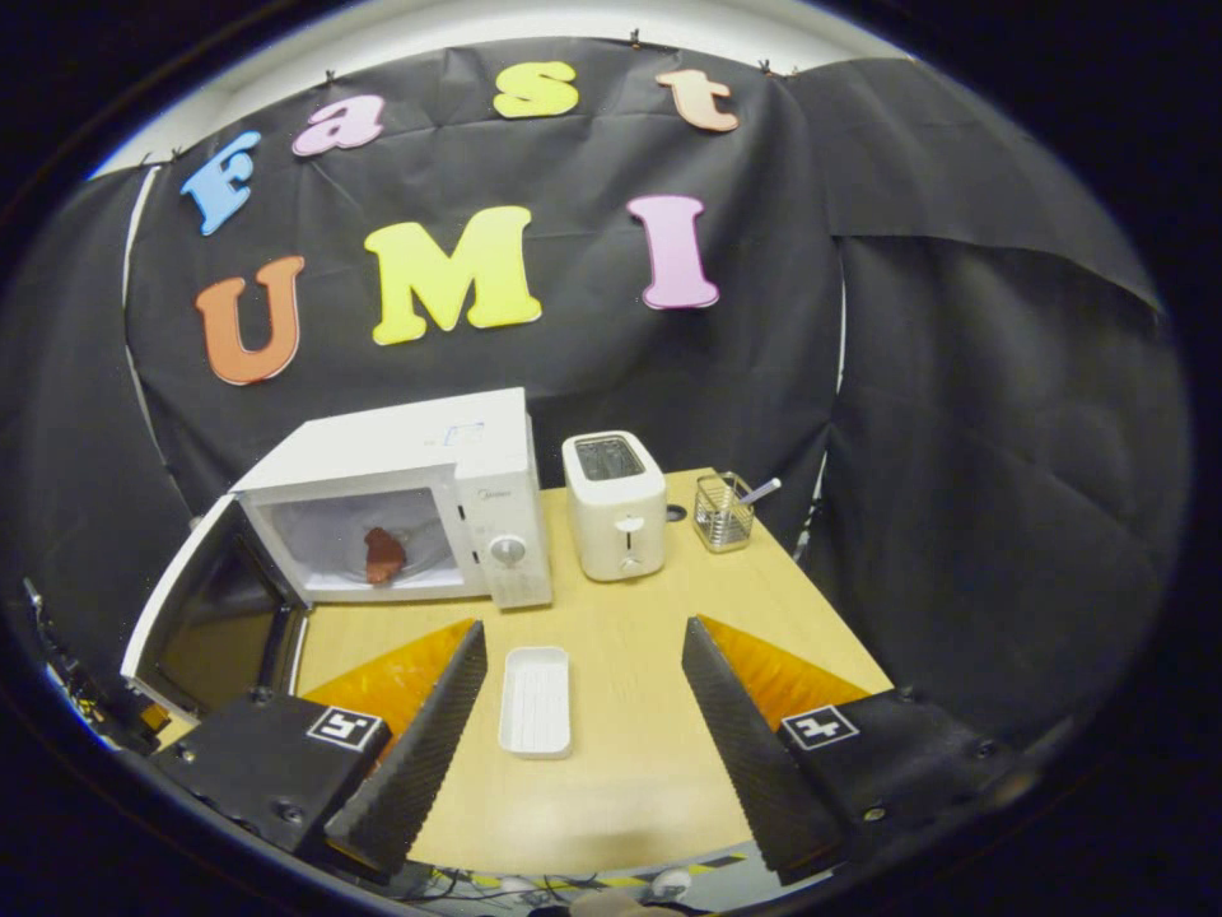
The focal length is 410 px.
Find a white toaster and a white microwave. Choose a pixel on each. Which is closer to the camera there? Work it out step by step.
White toaster: at (615, 503), depth ≈ 50.4 cm
White microwave: at (465, 465), depth ≈ 42.4 cm
Comparison: 42.4 < 50.4
Answer: white microwave
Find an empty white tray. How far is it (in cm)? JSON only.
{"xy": [536, 701], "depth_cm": 37.4}
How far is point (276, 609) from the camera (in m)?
0.43
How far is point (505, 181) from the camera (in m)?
0.64
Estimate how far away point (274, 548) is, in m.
0.45
